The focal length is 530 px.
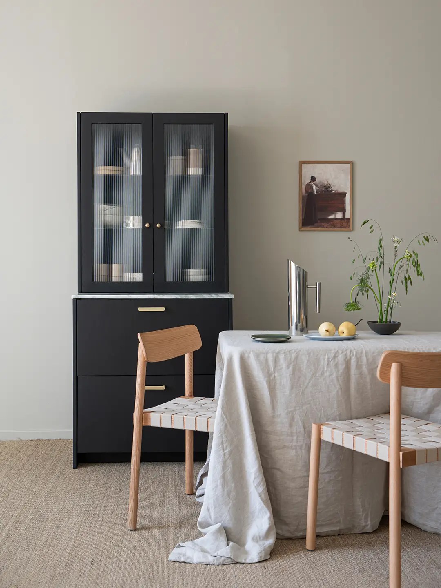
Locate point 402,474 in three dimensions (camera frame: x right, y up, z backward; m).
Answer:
(0.72, -0.71, -2.09)

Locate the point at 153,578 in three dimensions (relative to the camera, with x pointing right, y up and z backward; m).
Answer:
(-0.22, -0.93, -1.73)

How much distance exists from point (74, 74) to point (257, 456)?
2.46 metres

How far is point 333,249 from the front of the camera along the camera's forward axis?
3.24m

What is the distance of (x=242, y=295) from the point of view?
10.6 feet

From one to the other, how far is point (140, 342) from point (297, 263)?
1.52m

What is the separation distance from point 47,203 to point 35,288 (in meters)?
0.51

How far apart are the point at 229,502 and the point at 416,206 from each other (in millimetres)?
2202

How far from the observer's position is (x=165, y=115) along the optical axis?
9.21ft

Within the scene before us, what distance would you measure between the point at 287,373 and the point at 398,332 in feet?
2.45

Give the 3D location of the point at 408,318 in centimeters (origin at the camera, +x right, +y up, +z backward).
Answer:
(117, -15, -329)

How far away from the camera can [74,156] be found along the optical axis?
316 cm

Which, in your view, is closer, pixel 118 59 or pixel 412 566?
pixel 412 566

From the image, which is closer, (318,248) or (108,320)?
(108,320)

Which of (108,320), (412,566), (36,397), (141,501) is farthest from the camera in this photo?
(36,397)

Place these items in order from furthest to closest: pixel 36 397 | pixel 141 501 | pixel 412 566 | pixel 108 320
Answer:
pixel 36 397 > pixel 108 320 > pixel 141 501 > pixel 412 566

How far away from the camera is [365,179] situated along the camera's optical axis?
127 inches

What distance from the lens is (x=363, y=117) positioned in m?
3.21

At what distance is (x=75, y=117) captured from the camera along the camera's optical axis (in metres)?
3.16

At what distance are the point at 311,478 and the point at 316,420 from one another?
21 centimetres

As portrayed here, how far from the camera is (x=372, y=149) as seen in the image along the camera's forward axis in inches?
127

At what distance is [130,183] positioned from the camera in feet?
9.29

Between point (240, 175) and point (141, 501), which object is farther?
point (240, 175)
